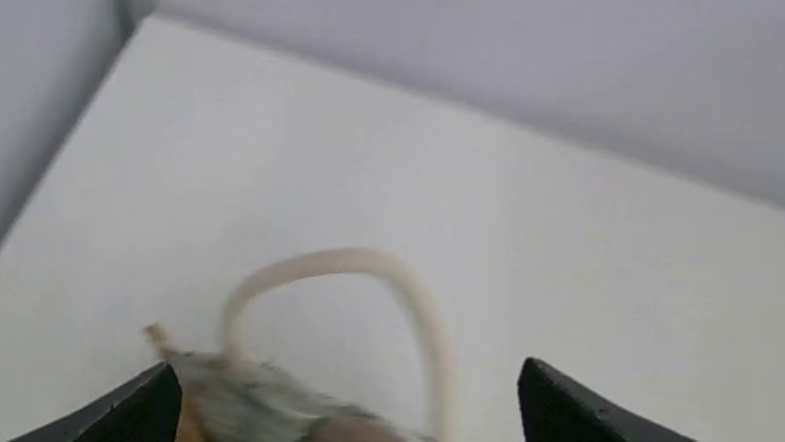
lateral delta fingertips to the bag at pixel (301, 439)
Give it in cm. Use signs: + is left. +2.5
How much farther forward along the approach axis is the bag than the fingertips (cm)? 6.8
